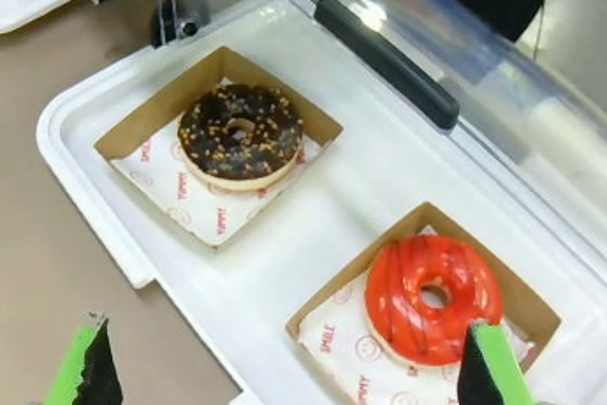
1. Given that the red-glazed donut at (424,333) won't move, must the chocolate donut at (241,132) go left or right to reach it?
right
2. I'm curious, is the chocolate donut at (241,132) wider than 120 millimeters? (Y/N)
N
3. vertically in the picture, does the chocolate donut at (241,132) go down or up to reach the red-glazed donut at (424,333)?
down
